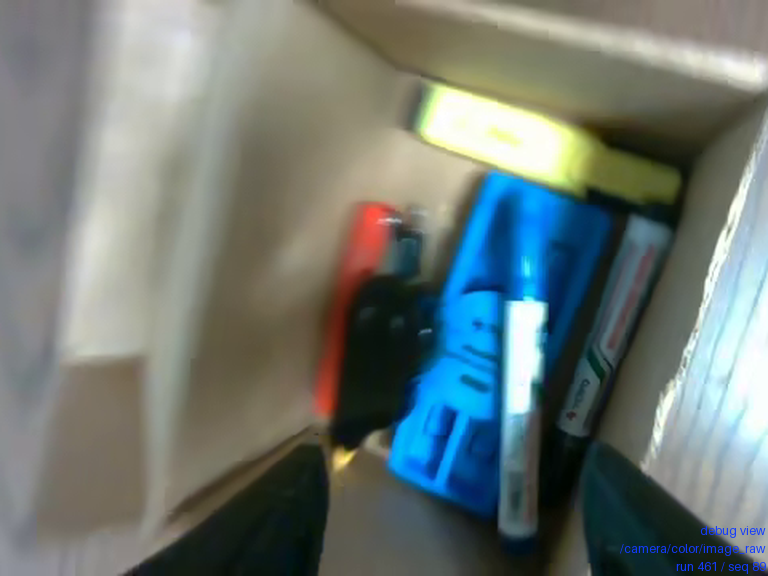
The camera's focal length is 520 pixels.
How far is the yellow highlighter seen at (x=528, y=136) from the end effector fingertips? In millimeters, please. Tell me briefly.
The yellow highlighter seen at (x=528, y=136) is 155 millimeters away.

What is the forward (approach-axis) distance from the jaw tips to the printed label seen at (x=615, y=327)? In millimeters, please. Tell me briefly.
Close to 101 millimeters.

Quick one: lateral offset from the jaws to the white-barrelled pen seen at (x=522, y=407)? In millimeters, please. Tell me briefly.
For the white-barrelled pen seen at (x=522, y=407): 28 millimeters right.

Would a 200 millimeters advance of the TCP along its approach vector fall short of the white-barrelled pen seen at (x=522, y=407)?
no

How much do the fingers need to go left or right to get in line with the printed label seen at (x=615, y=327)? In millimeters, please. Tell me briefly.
Around 64 millimeters right.

